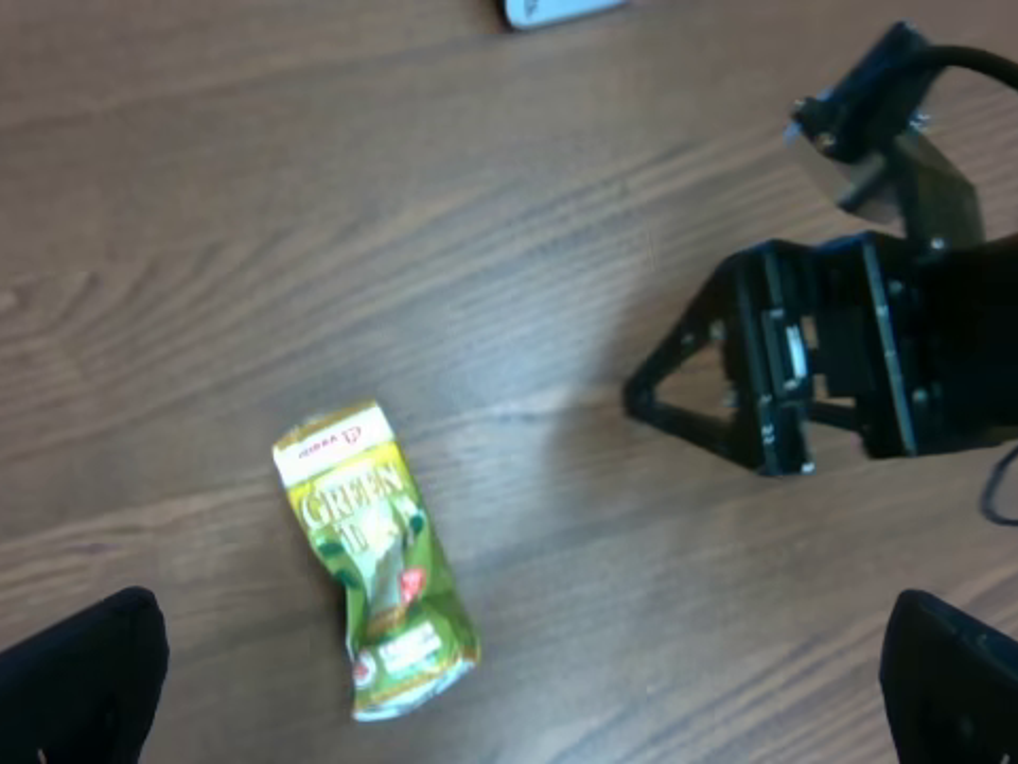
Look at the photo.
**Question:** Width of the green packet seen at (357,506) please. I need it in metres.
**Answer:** About 0.047 metres, judging by the image.

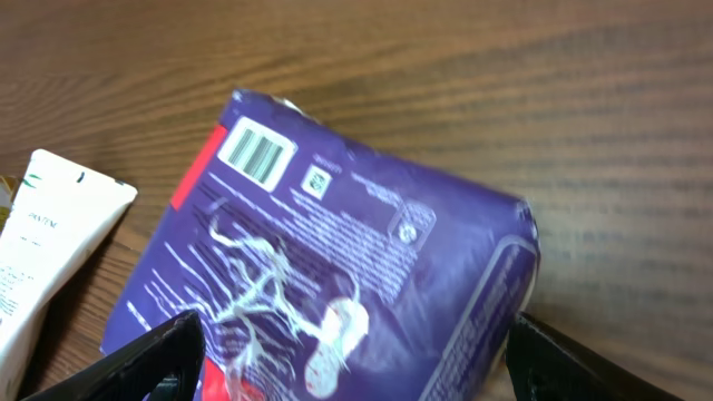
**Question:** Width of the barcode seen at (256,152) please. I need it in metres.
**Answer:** About 0.019 metres, judging by the image.

